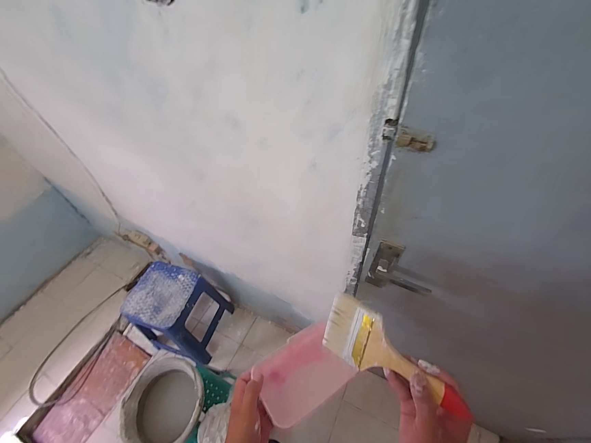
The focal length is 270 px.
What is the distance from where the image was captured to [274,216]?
2.571 ft

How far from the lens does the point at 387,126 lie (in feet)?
1.378

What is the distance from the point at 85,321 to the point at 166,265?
818 mm

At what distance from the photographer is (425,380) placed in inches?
13.30

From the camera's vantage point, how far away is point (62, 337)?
1.595 m

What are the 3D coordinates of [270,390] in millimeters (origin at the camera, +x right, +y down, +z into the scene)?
(-47, 311, 499)

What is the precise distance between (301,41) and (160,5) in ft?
0.821

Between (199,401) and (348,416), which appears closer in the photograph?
(199,401)

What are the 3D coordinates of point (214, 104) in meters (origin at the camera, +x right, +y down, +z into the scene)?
(-0.163, -0.237, 0.551)

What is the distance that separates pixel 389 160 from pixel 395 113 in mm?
82

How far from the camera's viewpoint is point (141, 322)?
1178mm

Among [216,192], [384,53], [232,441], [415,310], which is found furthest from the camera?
[216,192]

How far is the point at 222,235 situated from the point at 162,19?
2.352 feet

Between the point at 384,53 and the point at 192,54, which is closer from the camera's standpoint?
the point at 384,53

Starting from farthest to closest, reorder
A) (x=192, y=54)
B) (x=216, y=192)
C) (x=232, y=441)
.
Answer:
(x=216, y=192) → (x=192, y=54) → (x=232, y=441)

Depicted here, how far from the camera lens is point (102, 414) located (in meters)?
1.350

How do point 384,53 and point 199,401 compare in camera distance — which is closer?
point 384,53

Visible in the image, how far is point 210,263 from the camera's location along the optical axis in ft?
4.541

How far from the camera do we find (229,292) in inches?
63.72

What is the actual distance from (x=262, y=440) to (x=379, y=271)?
1.296 feet

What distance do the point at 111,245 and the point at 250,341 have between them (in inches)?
50.57

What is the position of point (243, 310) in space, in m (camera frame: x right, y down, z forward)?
(-0.313, 0.538, 1.642)

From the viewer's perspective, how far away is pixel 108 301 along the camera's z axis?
5.692 feet
